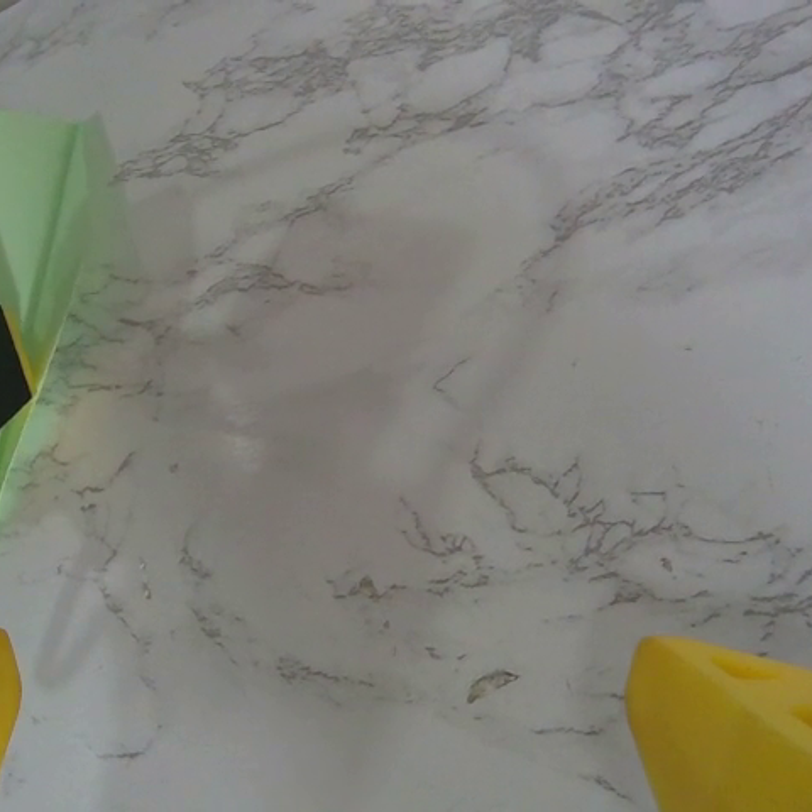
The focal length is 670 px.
### How far are the pincers' tips from the paper plane at 16,219?
28.2 cm

